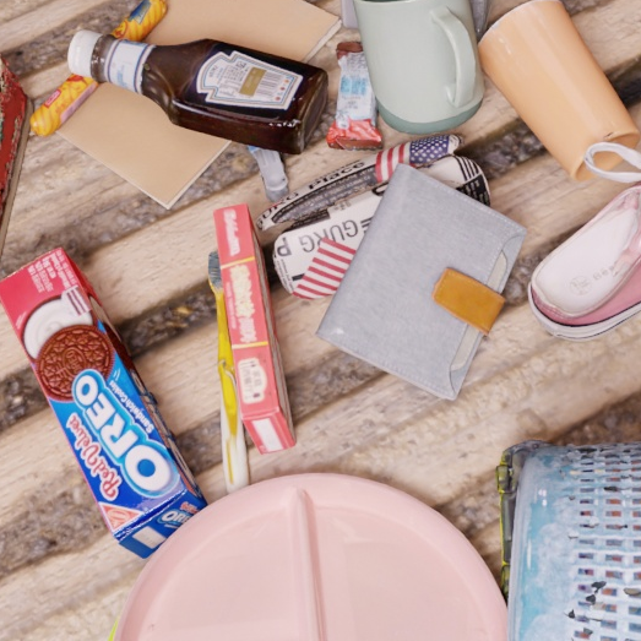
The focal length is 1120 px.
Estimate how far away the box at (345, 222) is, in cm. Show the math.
Edge pixels: (278, 280), (478, 164)
Actual size ≈ 16.6 cm
Apparent size = sqrt((478 - 278)^2 + (280 - 164)^2) = 231 px
Distance = focal length * actual size / apparent size = 1120 * 16.6 / 231 = 80.5 cm
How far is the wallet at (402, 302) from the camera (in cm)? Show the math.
Edge pixels: (468, 196), (383, 371)
Actual size ≈ 12.9 cm
Apparent size = sqrt((468 - 383)^2 + (371 - 196)^2) = 195 px
Distance = focal length * actual size / apparent size = 1120 * 12.9 / 195 = 74.1 cm
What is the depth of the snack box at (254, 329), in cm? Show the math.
Edge pixels: (229, 206), (272, 453)
Actual size ≈ 16.7 cm
Apparent size = sqrt((272 - 229)^2 + (453 - 206)^2) = 251 px
Distance = focal length * actual size / apparent size = 1120 * 16.7 / 251 = 74.5 cm
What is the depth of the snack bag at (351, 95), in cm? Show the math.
Edge pixels: (355, 41), (355, 150)
Actual size ≈ 8.4 cm
Apparent size = 150 - 41 = 109 px
Distance = focal length * actual size / apparent size = 1120 * 8.4 / 109 = 86.3 cm
